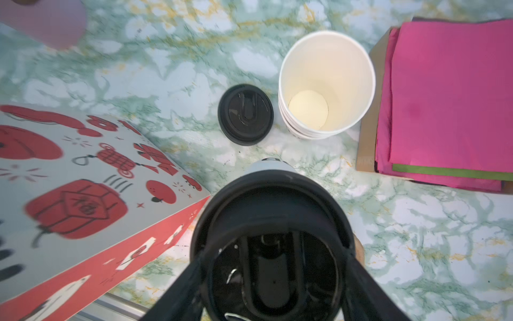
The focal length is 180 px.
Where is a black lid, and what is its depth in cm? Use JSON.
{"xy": [244, 110], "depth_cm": 26.9}
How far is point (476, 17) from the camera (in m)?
0.316
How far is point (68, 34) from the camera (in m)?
0.327
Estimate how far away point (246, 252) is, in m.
0.078
